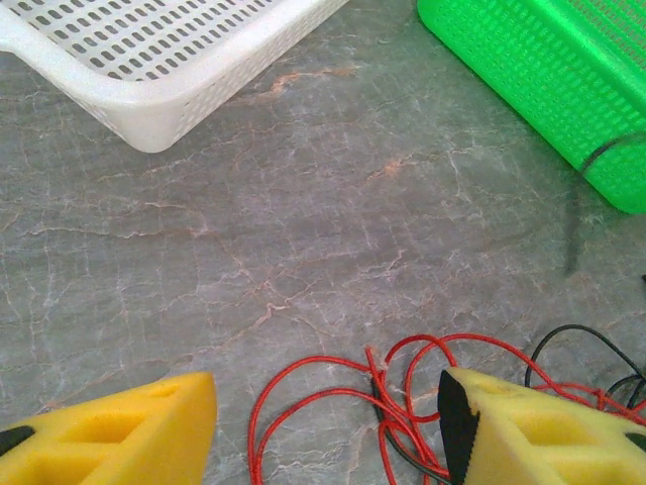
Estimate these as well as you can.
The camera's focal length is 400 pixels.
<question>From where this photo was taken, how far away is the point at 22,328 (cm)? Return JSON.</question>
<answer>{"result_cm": 21.1}</answer>
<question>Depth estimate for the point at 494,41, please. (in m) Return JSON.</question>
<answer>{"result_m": 0.347}</answer>
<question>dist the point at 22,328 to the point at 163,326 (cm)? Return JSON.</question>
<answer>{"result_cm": 7.1}</answer>
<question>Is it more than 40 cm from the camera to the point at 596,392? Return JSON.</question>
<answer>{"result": false}</answer>
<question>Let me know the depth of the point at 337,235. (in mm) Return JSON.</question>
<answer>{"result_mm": 285}</answer>
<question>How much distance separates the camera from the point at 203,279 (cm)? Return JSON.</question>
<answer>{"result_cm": 24.7}</answer>
